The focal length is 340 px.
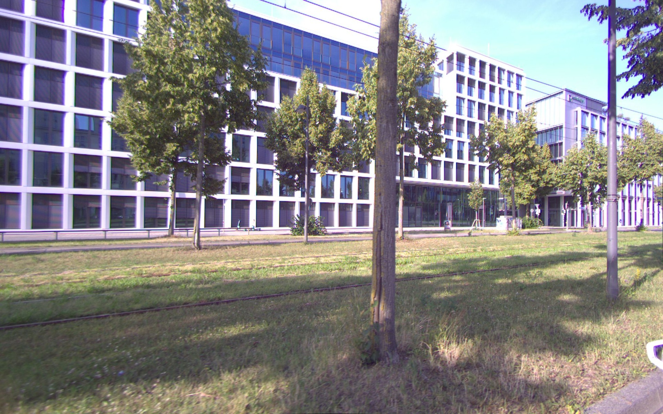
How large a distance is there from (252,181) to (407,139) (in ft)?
76.4

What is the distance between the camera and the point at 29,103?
91.8 ft

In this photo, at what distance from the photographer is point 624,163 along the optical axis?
105ft

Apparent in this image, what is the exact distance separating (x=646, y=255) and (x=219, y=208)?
1313 inches

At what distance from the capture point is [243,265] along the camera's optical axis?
28.8 feet

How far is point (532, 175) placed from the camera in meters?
39.3

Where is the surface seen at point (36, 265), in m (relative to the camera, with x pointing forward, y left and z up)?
(8.80, 7.72, -1.38)

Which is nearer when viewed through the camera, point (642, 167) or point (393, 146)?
point (393, 146)

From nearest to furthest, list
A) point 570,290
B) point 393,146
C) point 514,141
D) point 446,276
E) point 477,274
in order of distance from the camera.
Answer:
point 393,146
point 570,290
point 446,276
point 477,274
point 514,141

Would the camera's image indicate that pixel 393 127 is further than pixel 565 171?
No

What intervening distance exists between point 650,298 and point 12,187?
1501 inches

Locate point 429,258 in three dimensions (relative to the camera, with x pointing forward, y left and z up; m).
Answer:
(10.42, -2.92, -1.44)

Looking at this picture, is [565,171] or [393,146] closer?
[393,146]

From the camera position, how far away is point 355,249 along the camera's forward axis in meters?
13.0

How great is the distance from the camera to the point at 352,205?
44086 mm

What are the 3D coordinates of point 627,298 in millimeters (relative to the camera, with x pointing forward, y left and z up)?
(5328, -4593, -1339)

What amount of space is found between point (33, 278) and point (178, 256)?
3.76 metres

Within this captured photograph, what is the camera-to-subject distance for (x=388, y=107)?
122 inches

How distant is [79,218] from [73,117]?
856 cm

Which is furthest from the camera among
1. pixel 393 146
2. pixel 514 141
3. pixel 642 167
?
pixel 642 167

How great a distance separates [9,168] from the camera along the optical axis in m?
27.6

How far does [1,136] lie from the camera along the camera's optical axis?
2738 cm

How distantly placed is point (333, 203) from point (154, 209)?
19938 millimetres
